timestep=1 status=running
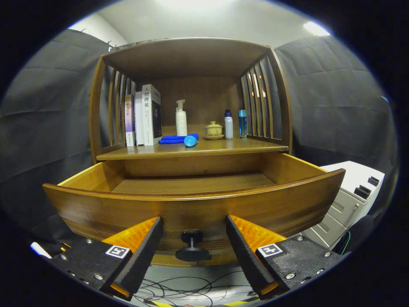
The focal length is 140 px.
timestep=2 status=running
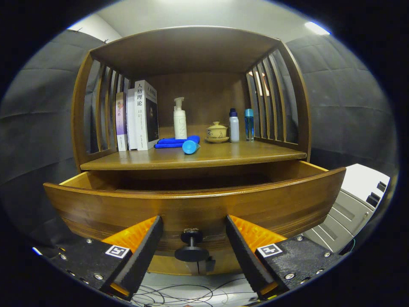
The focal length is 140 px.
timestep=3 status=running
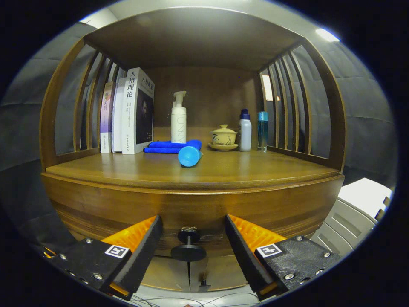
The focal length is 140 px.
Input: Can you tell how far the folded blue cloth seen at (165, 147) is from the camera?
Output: 0.339 m
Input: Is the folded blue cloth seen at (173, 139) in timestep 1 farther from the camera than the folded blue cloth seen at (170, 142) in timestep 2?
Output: yes
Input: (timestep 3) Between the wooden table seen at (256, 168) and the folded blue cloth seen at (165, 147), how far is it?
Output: 0.228 m
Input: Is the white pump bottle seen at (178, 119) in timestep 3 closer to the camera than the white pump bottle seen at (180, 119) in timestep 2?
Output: yes
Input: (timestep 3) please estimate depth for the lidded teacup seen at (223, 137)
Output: 0.375 m
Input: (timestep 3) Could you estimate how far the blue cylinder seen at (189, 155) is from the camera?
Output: 0.210 m
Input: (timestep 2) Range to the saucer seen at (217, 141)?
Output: 0.484 m
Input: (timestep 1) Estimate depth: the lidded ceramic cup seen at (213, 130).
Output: 0.547 m
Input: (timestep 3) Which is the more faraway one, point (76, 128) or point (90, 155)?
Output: point (90, 155)
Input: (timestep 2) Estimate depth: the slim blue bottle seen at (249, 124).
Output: 0.515 m
